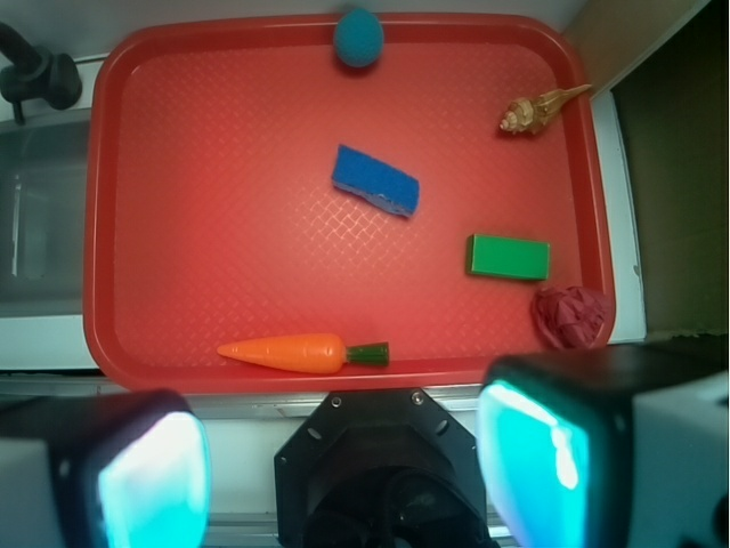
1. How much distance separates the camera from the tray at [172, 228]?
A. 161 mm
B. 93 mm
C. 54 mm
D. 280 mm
D
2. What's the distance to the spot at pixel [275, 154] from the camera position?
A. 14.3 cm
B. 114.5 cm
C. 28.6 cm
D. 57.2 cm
C
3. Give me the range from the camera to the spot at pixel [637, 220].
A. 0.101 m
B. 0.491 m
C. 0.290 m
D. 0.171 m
C
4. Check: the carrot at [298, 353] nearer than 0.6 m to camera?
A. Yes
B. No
A
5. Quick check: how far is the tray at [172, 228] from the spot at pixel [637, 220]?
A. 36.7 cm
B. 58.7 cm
A
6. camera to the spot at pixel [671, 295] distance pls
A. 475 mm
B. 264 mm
B
